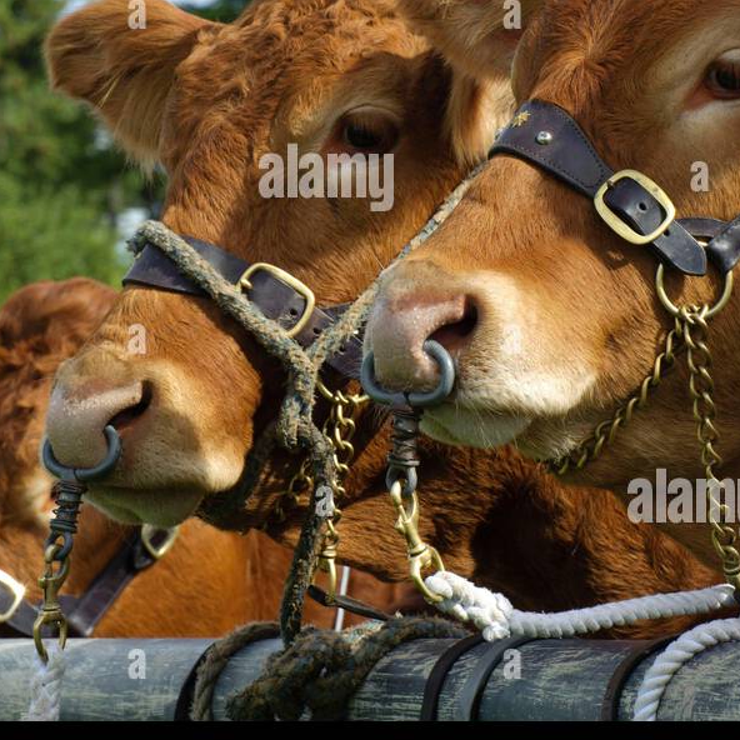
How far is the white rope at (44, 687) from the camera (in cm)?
295.7
